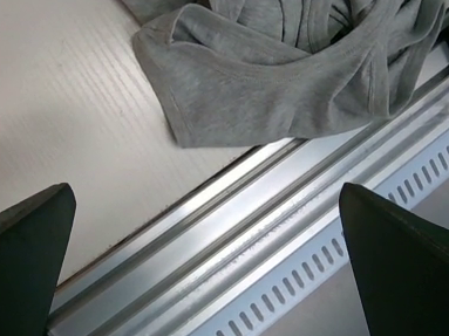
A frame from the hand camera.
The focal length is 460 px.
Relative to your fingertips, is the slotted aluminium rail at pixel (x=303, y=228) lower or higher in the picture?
lower
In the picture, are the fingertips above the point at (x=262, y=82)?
no
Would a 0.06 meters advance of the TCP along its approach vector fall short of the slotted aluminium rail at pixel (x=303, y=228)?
yes
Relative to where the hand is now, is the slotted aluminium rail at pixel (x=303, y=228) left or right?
right
